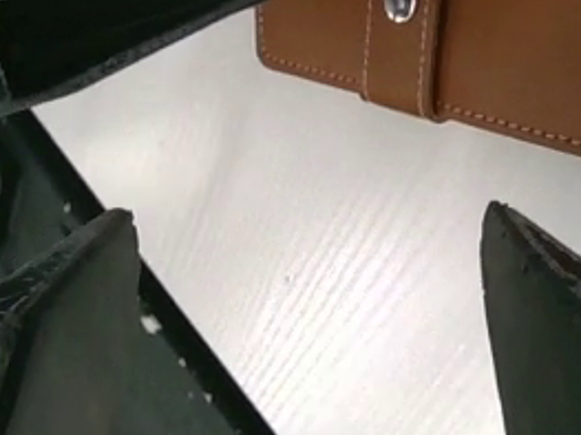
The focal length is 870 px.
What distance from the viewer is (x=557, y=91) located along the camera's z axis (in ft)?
0.56

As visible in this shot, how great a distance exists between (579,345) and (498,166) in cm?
11.1

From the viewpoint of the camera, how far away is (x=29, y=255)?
38.3cm

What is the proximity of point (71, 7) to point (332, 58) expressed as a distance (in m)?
0.07

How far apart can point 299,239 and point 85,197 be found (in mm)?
122

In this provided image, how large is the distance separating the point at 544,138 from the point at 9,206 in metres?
0.27

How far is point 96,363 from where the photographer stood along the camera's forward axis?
0.12 meters

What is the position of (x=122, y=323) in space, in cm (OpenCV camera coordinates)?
(-2.6, 1.6, 13.7)

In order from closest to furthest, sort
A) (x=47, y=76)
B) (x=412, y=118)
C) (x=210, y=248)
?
(x=47, y=76)
(x=412, y=118)
(x=210, y=248)

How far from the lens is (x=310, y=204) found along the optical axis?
253mm

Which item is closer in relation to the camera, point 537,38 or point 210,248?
point 537,38

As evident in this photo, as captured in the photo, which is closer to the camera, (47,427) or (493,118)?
(47,427)

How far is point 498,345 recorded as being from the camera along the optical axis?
13.7 centimetres

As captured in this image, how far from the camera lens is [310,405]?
27.4 cm

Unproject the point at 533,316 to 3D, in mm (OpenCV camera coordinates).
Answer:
(32, 13, 114)

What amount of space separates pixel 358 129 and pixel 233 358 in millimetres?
103

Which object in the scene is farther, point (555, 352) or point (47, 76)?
point (47, 76)

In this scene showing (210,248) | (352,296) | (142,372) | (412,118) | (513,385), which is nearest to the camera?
(513,385)

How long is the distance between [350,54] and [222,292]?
0.11 meters

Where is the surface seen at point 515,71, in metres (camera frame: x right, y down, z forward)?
(0.047, -0.030, 0.176)

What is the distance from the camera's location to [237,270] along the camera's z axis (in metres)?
0.28

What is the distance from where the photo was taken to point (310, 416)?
0.28 meters

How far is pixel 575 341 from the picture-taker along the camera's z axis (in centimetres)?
9.7
